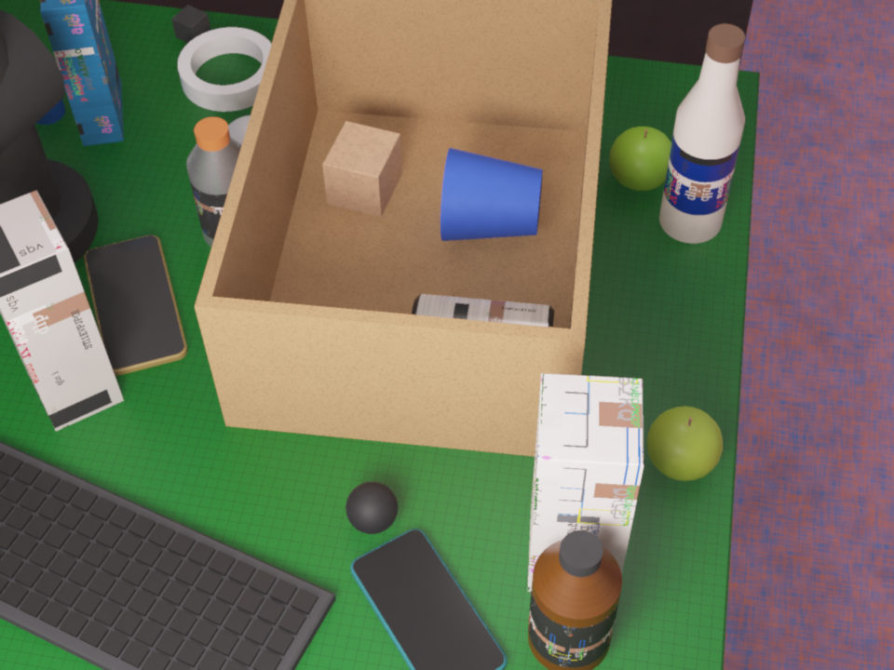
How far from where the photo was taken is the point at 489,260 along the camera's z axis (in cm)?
129.2

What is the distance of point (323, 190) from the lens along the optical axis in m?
1.348

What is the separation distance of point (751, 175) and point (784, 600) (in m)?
0.659

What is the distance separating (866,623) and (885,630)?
24 mm

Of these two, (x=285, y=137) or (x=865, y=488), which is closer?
(x=285, y=137)

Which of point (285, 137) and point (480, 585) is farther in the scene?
point (285, 137)

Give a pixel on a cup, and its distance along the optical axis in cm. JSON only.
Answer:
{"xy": [488, 197], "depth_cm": 124.3}

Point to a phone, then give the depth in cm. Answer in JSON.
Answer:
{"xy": [425, 607], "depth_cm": 107.6}

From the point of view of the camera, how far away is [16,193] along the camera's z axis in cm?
122.9

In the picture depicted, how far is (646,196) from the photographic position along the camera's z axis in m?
1.341

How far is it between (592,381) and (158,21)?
2.558 ft

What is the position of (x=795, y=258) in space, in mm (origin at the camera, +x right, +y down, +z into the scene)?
(536, -118, 2103)

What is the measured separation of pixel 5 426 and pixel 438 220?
17.41 inches

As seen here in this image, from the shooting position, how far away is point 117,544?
1.102 metres

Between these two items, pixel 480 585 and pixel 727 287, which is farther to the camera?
pixel 727 287

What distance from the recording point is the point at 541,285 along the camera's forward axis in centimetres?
127.3

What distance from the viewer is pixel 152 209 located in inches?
52.74

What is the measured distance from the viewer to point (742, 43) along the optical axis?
1132 mm

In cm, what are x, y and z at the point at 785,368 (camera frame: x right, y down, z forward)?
(49.0, 4.9, 198.0)
